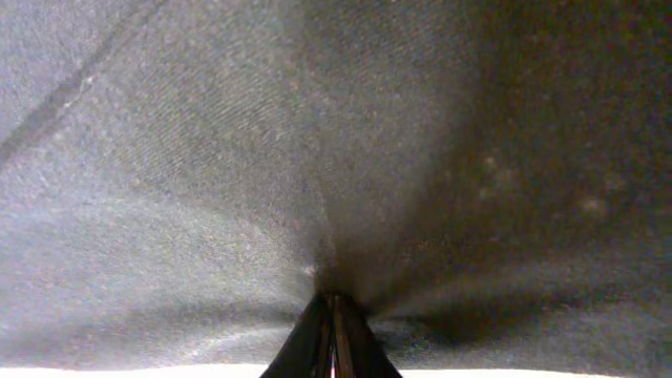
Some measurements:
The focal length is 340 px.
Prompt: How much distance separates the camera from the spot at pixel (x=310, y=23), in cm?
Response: 6.2

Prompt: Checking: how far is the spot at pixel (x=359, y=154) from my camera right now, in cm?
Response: 7.7

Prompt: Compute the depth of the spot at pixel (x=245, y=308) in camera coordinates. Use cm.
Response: 11.2

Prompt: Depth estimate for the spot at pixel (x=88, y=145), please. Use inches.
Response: 3.8

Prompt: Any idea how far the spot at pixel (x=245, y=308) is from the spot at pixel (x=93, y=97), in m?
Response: 0.075

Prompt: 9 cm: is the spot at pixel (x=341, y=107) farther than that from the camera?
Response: no

